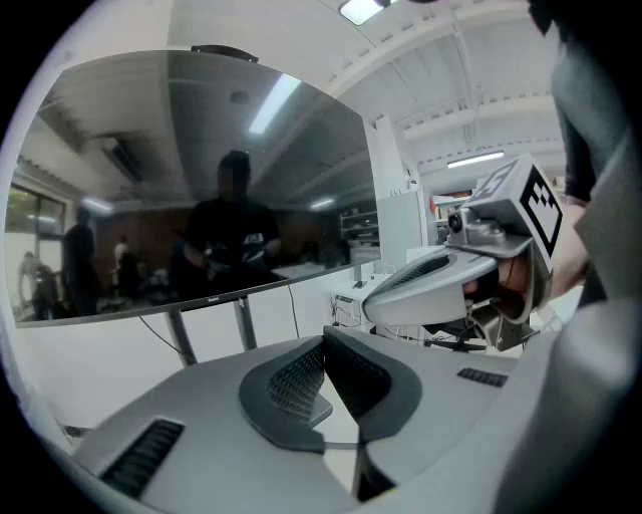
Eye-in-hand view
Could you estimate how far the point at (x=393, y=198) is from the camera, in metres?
1.291 metres
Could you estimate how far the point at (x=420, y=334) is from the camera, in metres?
1.236 metres
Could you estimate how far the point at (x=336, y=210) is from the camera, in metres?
0.472 metres
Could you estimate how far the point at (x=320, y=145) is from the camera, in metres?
0.429 metres
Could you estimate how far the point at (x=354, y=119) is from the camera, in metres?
0.544 metres
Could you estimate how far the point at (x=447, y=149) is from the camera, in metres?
2.347 metres
